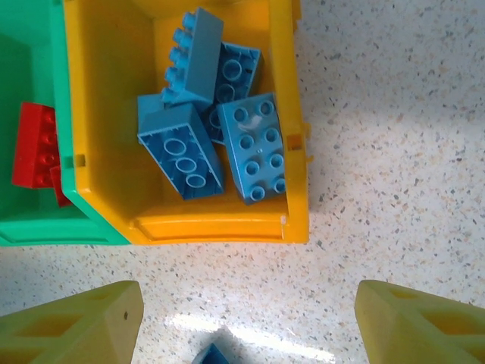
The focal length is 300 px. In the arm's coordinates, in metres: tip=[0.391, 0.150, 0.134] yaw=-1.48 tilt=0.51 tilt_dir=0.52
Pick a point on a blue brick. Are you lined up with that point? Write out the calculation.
Blue brick: at (250, 121)
Spot straight below the gripper: (281, 242)
Offset right in the picture ≈ -0.016 m
Offset up in the picture ≈ 0.072 m
Picture right, in the arm's axes = (cos(yaw), sin(yaw)) = (cos(-1.48), sin(-1.48)) = (0.091, -0.996)
Picture up, in the arm's axes = (-sin(yaw), cos(yaw)) = (0.996, 0.091)
Move = offset right × picture right + offset up × picture up = -0.016 × (0.091, -0.996) + 0.072 × (0.996, 0.091) = (0.070, 0.022) m
Goal = tip + move = (0.391, 0.150) + (0.070, 0.022) = (0.461, 0.172) m
Length of the move = √(0.070² + 0.022²) = 0.073 m
Lined up (within 0.02 m)? 0.073 ≥ 0.02, so no
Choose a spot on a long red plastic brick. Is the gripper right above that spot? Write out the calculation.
Long red plastic brick: at (35, 151)
Spot straight below the gripper: (281, 242)
Offset right in the picture ≈ -0.183 m
Offset up in the picture ≈ 0.062 m
Picture right, in the arm's axes = (cos(yaw), sin(yaw)) = (cos(-1.48), sin(-1.48)) = (0.091, -0.996)
Picture up, in the arm's axes = (-sin(yaw), cos(yaw)) = (0.996, 0.091)
Move = offset right × picture right + offset up × picture up = -0.183 × (0.091, -0.996) + 0.062 × (0.996, 0.091) = (0.045, 0.188) m
Goal = tip + move = (0.391, 0.150) + (0.045, 0.188) = (0.436, 0.338) m
Length of the move = √(0.045² + 0.188²) = 0.193 m
Lined up (within 0.02 m)? 0.193 ≥ 0.02, so no
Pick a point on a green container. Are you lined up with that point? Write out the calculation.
Green container: at (32, 219)
Spot straight below the gripper: (281, 242)
Offset right in the picture ≈ -0.178 m
Offset up in the picture ≈ 0.011 m
Picture right, in the arm's axes = (cos(yaw), sin(yaw)) = (cos(-1.48), sin(-1.48)) = (0.091, -0.996)
Picture up, in the arm's axes = (-sin(yaw), cos(yaw)) = (0.996, 0.091)
Move = offset right × picture right + offset up × picture up = -0.178 × (0.091, -0.996) + 0.011 × (0.996, 0.091) = (-0.005, 0.178) m
Goal = tip + move = (0.391, 0.150) + (-0.005, 0.178) = (0.386, 0.328) m
Length of the move = √((-0.005)² + 0.178²) = 0.178 m
Lined up (within 0.02 m)? 0.178 ≥ 0.02, so no
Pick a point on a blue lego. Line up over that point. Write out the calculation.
Blue lego: at (192, 75)
Spot straight below the gripper: (281, 242)
Offset right in the picture ≈ -0.047 m
Offset up in the picture ≈ 0.099 m
Picture right, in the arm's axes = (cos(yaw), sin(yaw)) = (cos(-1.48), sin(-1.48)) = (0.091, -0.996)
Picture up, in the arm's axes = (-sin(yaw), cos(yaw)) = (0.996, 0.091)
Move = offset right × picture right + offset up × picture up = -0.047 × (0.091, -0.996) + 0.099 × (0.996, 0.091) = (0.094, 0.056) m
Goal = tip + move = (0.391, 0.150) + (0.094, 0.056) = (0.485, 0.206) m
Length of the move = √(0.094² + 0.056²) = 0.109 m
Lined up already (within 0.02 m)? 0.109 ≥ 0.02, so no
